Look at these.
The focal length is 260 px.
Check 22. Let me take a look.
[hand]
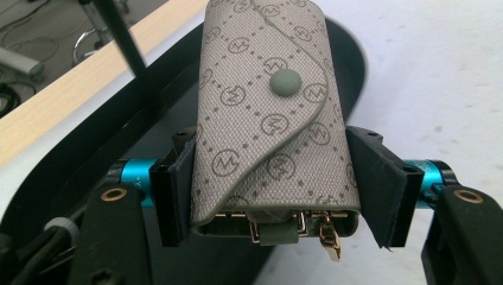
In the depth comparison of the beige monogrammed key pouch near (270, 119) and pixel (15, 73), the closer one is the beige monogrammed key pouch near (270, 119).
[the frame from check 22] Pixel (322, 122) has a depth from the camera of 8.0 cm.
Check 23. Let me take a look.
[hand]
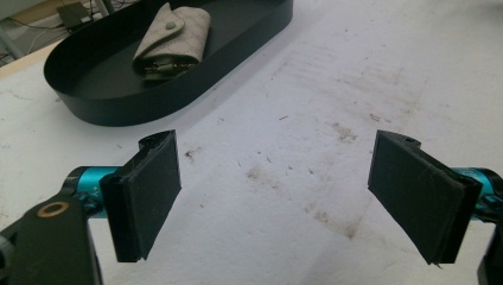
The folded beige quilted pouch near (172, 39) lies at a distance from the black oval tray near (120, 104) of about 8.8 cm.
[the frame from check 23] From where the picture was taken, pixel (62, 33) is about 171.0 cm away.
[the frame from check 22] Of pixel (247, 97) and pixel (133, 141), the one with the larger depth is pixel (133, 141).
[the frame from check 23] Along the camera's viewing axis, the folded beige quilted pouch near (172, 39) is 24.3 cm out.
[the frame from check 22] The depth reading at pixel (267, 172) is 7.2 cm.
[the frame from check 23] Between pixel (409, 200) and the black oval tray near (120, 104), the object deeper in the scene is the black oval tray near (120, 104).
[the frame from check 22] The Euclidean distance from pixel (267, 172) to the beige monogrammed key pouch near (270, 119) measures 1.5 cm.
